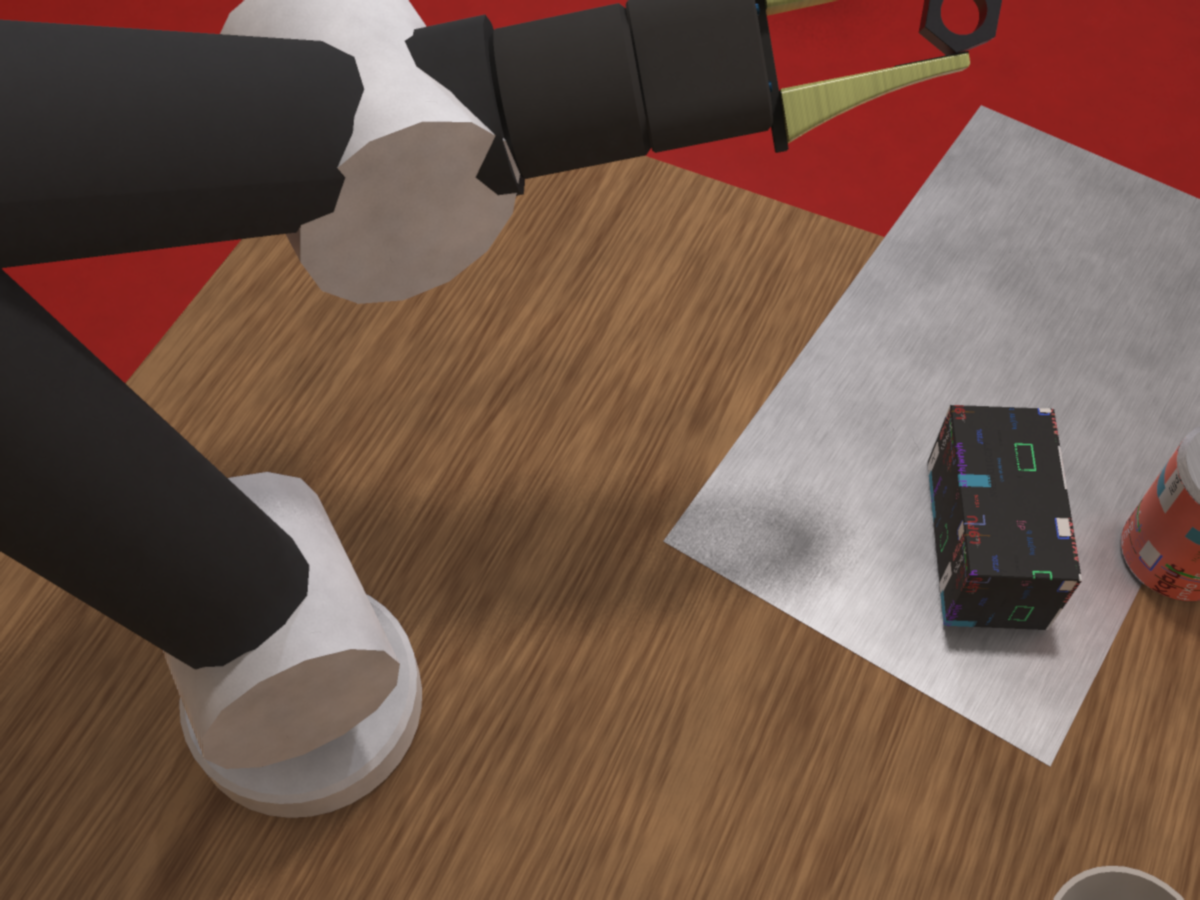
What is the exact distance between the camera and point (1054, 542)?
0.804 metres

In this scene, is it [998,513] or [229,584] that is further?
[998,513]

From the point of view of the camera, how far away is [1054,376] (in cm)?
95.9

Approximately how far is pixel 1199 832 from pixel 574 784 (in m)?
0.373

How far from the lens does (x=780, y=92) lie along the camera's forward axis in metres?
0.606

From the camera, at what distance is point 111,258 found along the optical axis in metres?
2.224

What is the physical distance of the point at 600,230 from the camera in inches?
40.75

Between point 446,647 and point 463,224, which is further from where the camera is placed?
point 446,647

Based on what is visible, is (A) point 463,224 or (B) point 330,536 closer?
(A) point 463,224

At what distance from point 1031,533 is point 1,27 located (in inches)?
24.53

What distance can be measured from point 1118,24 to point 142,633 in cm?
244.3

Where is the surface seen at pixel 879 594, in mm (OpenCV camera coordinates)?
(184, 95, 866)

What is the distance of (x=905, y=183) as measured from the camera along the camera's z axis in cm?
231.4

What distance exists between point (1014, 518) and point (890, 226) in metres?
1.528

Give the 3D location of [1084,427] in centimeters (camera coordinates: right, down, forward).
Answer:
(34.4, -1.6, 93.6)

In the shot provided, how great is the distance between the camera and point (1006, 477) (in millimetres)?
829

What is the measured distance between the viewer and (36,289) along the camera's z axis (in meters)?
2.189
